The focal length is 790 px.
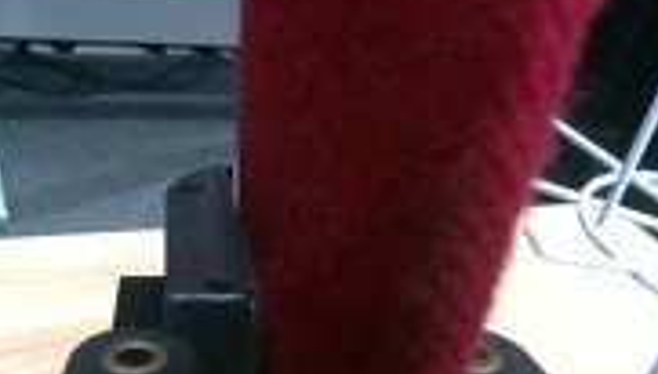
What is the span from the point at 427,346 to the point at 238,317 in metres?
0.023

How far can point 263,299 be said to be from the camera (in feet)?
0.270

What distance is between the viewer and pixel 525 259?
0.658 m

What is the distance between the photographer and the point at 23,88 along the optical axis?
6.145 feet

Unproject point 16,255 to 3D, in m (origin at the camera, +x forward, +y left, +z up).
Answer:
(0.481, 0.201, -0.044)

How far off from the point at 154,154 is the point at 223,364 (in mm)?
1739

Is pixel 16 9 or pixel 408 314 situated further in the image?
pixel 16 9

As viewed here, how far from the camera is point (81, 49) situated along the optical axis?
2165mm

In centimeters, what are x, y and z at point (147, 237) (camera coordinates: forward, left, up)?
(53.6, 12.7, -3.6)

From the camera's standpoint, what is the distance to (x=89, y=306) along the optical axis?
0.461 m

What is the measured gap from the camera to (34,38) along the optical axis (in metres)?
1.620

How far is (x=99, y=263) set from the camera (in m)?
0.497

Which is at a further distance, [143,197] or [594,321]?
[143,197]

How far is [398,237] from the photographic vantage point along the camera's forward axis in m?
0.063

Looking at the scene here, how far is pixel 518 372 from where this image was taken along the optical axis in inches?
3.09

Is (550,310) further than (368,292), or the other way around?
(550,310)

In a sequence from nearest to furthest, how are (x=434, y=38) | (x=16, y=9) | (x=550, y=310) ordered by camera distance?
(x=434, y=38) < (x=550, y=310) < (x=16, y=9)

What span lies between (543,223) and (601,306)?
0.361 feet

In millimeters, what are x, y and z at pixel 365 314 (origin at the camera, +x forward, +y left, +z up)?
(67, -3, -11)

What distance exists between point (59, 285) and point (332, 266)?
1.438 feet

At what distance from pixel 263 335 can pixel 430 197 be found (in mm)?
31

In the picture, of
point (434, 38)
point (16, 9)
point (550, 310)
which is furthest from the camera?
point (16, 9)

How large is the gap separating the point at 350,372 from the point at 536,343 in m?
0.516
